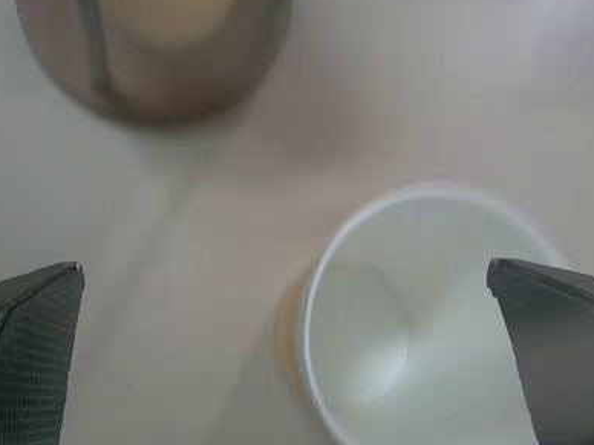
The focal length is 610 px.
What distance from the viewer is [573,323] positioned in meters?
0.08

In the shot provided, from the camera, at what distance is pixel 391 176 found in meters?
0.25

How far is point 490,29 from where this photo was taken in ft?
0.90

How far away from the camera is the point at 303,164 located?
0.783 feet

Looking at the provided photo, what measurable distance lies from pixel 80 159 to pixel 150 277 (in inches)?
2.00

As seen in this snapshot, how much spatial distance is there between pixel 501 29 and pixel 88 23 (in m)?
0.18

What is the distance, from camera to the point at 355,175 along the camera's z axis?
24.3 cm

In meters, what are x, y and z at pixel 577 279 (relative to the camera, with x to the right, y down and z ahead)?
(0.040, 0.008, 0.090)

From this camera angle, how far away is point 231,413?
214 mm

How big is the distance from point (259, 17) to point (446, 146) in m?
0.09

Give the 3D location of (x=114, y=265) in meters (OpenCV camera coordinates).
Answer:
(-0.066, 0.015, 0.212)

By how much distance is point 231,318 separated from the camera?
22.0 centimetres

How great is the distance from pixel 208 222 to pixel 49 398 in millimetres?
145

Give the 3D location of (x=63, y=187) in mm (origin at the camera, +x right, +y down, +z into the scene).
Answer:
(-85, -13, 212)

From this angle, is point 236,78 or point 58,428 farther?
point 236,78

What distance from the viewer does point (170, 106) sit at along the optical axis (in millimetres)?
225

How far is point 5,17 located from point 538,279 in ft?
0.69

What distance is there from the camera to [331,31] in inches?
9.89

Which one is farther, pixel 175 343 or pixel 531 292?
pixel 175 343

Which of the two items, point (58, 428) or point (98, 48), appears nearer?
point (58, 428)

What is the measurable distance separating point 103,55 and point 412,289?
0.477ft
